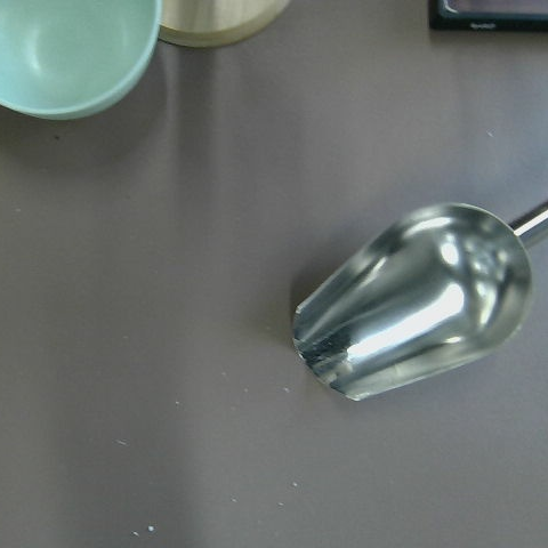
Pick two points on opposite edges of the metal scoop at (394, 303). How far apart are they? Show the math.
Real size ≈ 15.0 cm
Endpoints: (294, 341), (528, 254)
Apparent size = √((528 − 294)² + (341 − 254)²) = 250 px
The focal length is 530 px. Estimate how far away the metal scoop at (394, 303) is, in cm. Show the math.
Depth = focal length × real size / apparent size = 530 × 15.0 / 250 = 31.8 cm
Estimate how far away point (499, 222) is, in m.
0.312
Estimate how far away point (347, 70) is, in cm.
36.7
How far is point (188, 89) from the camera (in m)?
0.369
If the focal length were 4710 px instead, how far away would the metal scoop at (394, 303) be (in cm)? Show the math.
Depth = focal length × real size / apparent size = 4710 × 15.0 / 250 = 282.6 cm
